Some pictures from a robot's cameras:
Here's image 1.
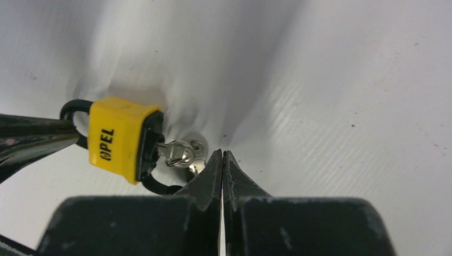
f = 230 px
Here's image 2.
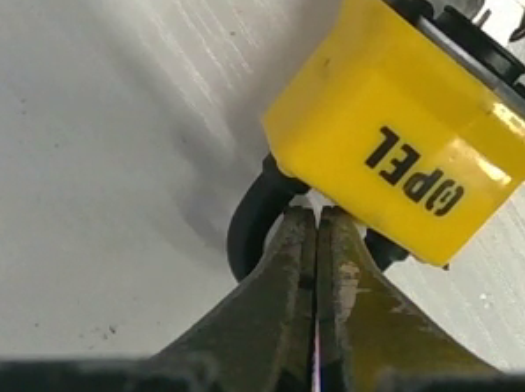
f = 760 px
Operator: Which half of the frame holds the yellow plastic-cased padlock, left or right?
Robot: right
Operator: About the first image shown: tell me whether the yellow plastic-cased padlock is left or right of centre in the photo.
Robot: left
